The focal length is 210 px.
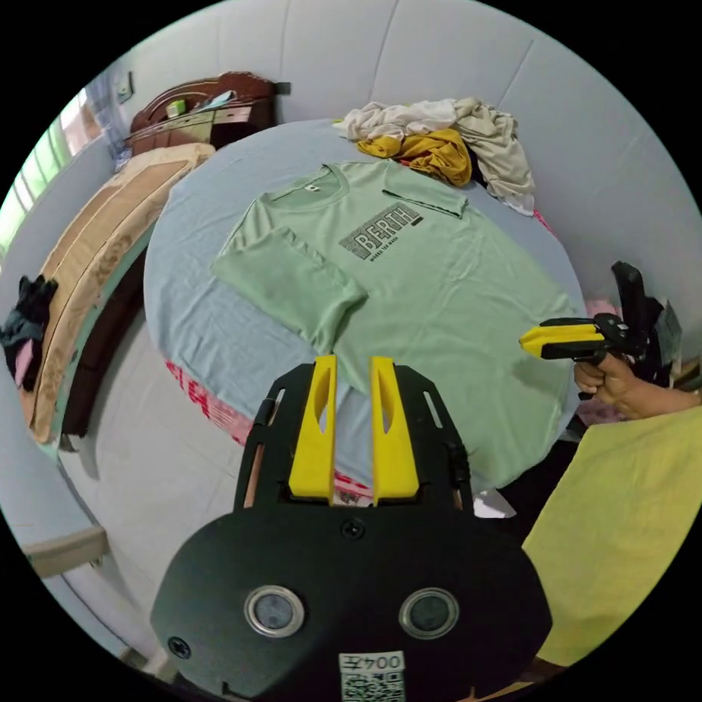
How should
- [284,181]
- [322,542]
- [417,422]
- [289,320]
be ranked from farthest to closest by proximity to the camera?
[284,181] > [289,320] > [417,422] > [322,542]

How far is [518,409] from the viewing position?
1.030ft

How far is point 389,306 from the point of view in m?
0.338

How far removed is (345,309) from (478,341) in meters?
0.240

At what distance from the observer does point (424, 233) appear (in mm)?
409

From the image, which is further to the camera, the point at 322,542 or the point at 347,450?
the point at 347,450

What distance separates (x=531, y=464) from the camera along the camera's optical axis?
283 millimetres

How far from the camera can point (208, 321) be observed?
294 millimetres

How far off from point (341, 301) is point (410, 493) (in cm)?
28.5

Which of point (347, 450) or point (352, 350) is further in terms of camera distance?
point (352, 350)

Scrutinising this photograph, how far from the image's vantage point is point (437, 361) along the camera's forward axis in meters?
0.319

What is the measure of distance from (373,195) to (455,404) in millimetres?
478

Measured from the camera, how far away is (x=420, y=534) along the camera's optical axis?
0.042m

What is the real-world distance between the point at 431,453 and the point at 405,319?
285 mm

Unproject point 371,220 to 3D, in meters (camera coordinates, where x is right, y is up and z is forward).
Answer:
(0.041, 0.271, 0.398)

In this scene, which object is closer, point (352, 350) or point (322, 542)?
point (322, 542)

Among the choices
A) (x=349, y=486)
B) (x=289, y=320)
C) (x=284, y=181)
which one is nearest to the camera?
(x=349, y=486)

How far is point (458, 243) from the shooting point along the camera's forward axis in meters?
0.416

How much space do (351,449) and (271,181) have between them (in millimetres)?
602

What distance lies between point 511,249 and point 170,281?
2.630 feet

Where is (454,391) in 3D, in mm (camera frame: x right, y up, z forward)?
(162, -61, 308)

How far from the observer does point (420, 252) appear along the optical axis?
0.387 m

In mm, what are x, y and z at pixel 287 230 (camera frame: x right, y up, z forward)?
(-119, 226, 356)
